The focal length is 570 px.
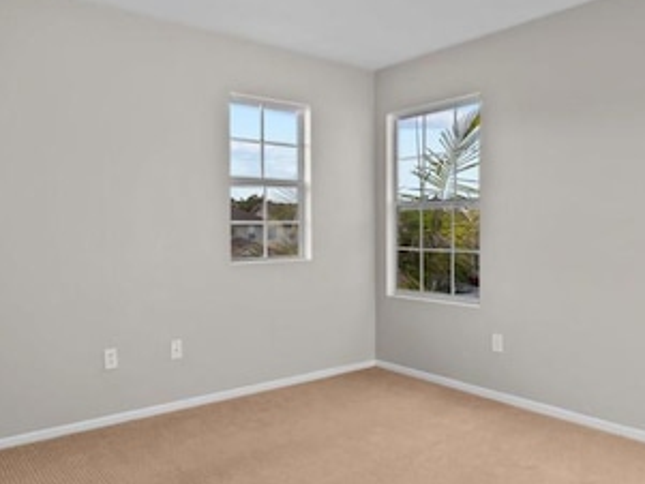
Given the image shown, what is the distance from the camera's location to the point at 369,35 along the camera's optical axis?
158 inches

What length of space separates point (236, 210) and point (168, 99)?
0.94 m

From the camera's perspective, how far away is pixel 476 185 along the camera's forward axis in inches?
167

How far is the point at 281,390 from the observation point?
13.9 ft

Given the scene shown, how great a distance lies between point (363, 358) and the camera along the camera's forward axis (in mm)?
4910

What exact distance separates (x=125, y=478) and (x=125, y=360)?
3.05 feet

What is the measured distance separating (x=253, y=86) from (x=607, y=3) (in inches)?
90.7

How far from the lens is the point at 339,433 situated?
11.1 feet

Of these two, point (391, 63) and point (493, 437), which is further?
point (391, 63)

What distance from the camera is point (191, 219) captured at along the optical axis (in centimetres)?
380

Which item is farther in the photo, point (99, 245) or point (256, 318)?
point (256, 318)

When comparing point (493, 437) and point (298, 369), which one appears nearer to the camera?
point (493, 437)

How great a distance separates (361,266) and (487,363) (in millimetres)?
1288

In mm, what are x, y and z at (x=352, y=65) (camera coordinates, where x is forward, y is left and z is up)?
(4718, -235, 1476)

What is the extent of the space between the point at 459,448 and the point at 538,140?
2015 mm

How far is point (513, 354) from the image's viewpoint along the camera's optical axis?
397 centimetres

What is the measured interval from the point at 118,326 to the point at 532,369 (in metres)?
2.69

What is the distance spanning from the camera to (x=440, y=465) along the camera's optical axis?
116 inches

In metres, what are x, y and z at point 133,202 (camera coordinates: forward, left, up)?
(3.53, 1.20, 0.25)

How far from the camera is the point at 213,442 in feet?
10.6

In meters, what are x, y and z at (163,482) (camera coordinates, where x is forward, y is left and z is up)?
(2.70, 0.76, -1.14)
